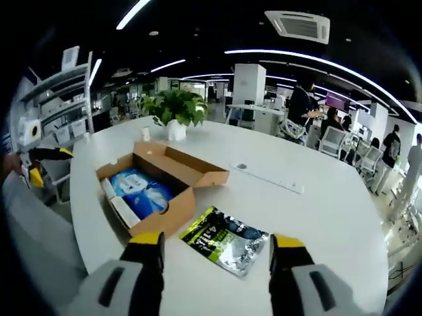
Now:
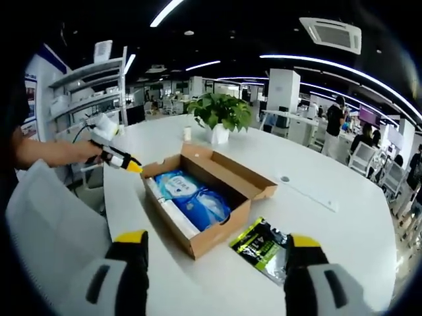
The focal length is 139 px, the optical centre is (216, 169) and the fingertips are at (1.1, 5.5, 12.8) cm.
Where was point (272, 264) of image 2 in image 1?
[227, 255]
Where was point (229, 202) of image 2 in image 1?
[174, 193]
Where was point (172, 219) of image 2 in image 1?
[120, 214]
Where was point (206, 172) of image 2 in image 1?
[155, 167]
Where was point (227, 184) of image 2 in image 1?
[172, 176]
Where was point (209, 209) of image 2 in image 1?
[153, 200]
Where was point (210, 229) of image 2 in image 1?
[149, 218]
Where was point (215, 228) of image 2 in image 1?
[156, 218]
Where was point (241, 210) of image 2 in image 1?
[183, 198]
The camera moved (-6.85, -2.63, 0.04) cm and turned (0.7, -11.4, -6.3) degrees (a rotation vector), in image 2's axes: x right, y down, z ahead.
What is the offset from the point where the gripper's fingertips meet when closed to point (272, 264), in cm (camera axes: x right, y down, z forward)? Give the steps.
Same point in image 1: (227, 255)
Lens distortion: too large to triangulate
Estimated depth: about 22.1 cm
Right of the camera: about 11.6 cm
Down from the camera: about 19.9 cm
From the fingertips = (right, down, depth) - fingertips = (11.6, 19.9, 22.1) - (1.1, 5.5, 12.8) = (10.5, 14.4, 9.3) cm
Would the fingertips close on that exact spot? no
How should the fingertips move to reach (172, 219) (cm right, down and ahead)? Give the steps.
Same point in image 1: (120, 214)
Lens distortion: too large to triangulate
Estimated depth: about 23.1 cm
Right of the camera: about -8.0 cm
Down from the camera: about 9.1 cm
From the fingertips = (right, down, depth) - fingertips = (-8.0, 9.1, 23.1) - (1.1, 5.5, 12.8) = (-9.1, 3.6, 10.3) cm
Would the fingertips close on that exact spot? no
